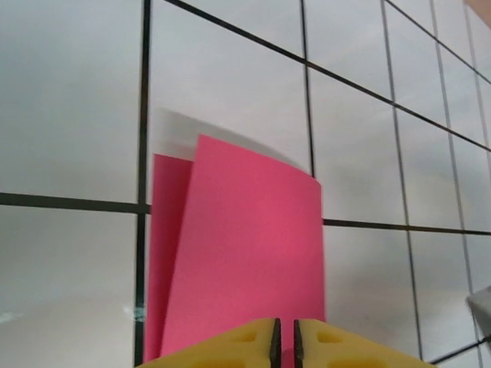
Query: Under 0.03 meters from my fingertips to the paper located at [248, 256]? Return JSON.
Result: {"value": false}
